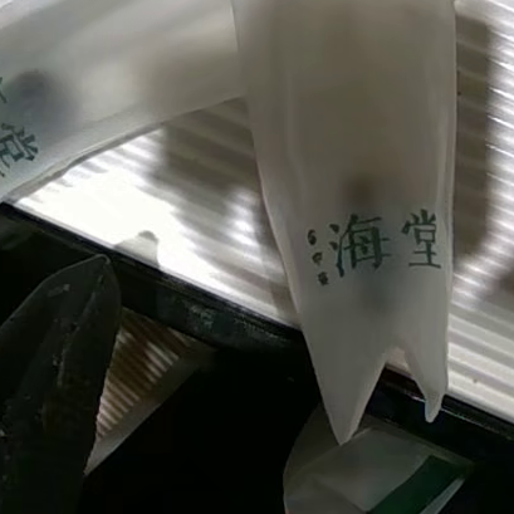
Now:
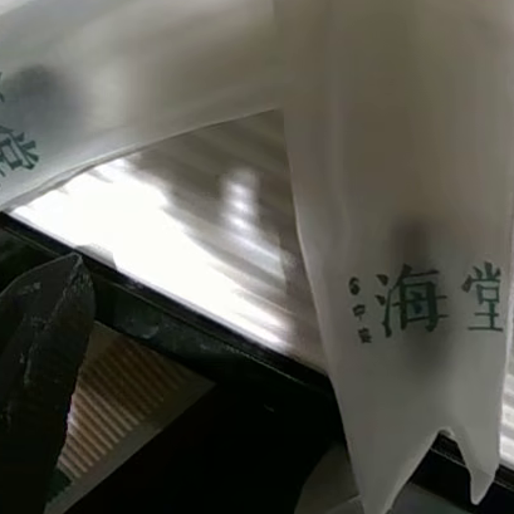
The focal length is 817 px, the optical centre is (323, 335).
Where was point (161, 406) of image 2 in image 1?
[160, 381]
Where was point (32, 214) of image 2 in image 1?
[34, 204]
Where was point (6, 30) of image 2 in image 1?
[4, 42]
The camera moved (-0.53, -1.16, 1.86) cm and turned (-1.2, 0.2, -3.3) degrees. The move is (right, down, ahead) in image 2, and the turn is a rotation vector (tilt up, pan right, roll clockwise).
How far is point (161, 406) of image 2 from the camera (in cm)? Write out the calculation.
Match in image 1: (160, 381)
Lens distortion: small
Corrected for the turn = (160, 381) rotated by (1.2, -0.2, 3.3) degrees = (155, 354)
Disparity in y = 354 - 406 = -52 px
Pixels from centre = 354 - 335 = 19 px
Depth = (focal length * move down - pixels from centre * move ahead) / disparity = (817 * (-1.16) - 19 * 1.86) / (-52) = (-947.72 - 35.34) / (-52) = -983.06 / (-52) = 18.9 cm
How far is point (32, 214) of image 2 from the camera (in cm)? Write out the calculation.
Match in image 1: (34, 204)
Lens distortion: small
Corrected for the turn = (34, 204) rotated by (1.2, -0.2, 3.3) degrees = (38, 170)
Disparity in y = 170 - 214 = -44 px
Pixels from centre = 170 - 335 = -165 px
Depth = (focal length * move down - pixels from centre * move ahead) / disparity = (817 * (-1.16) - (-165) * 1.86) / (-44) = (-947.72 - (-306.9)) / (-44) = -640.82 / (-44) = 14.6 cm
